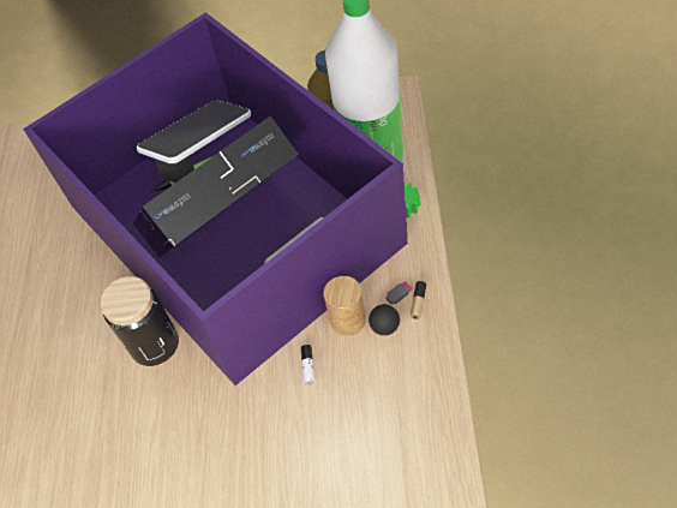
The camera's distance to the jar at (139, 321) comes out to 95.4 centimeters.
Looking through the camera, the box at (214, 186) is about 99.9 centimeters away.
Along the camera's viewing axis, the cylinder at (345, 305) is 97.9 centimeters out.
